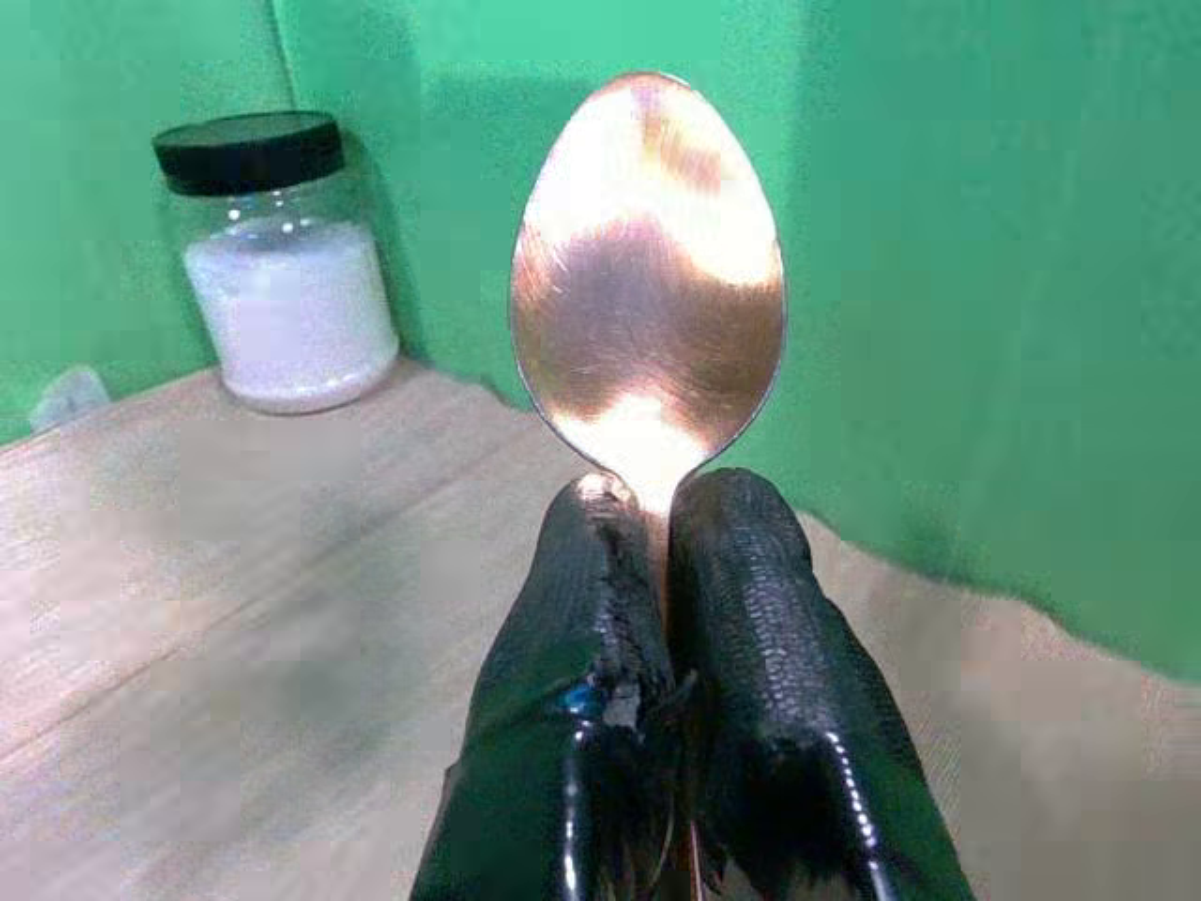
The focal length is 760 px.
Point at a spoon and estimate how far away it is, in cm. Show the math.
Position in the image: (648, 274)
Edge pixels: (513, 290), (766, 395)
Size in the image = √((766 − 513)² + (395 − 290)²) = 274 px
Actual size ≈ 4.0 cm
Distance = focal length × actual size ÷ size in the image = 760 × 4.0 ÷ 274 = 11.1 cm
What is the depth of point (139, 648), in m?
0.30
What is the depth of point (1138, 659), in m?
0.24
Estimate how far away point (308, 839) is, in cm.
22.9
